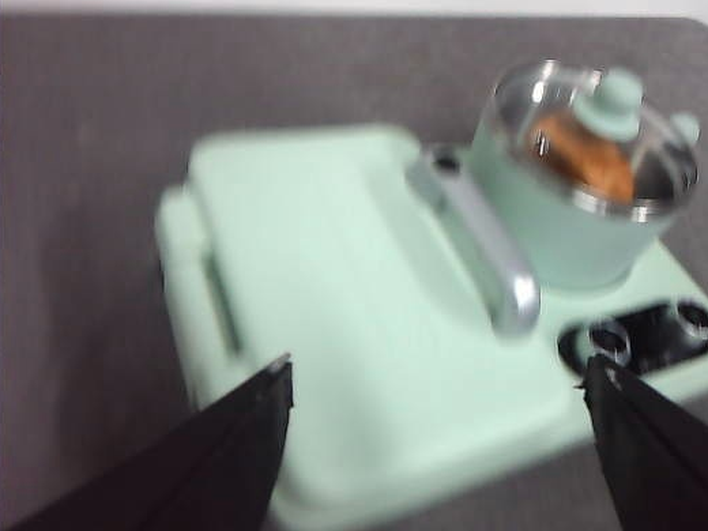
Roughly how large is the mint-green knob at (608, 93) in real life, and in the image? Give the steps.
Physical size ~ 4.5 cm
Edge pixels: (603, 136), (611, 70)
Size in the image = sqrt((611 - 603)**2 + (136 - 70)**2) = 66 px
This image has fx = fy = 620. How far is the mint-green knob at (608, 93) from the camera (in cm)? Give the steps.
Distance = focal length * physical size / size in the image = 620 * 4.5 / 66 = 42.3 cm
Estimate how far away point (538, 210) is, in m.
0.392
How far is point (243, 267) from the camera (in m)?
0.346
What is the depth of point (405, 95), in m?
0.660
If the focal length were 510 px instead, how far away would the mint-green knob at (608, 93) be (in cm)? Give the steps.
Distance = focal length * physical size / size in the image = 510 * 4.5 / 66 = 34.8 cm
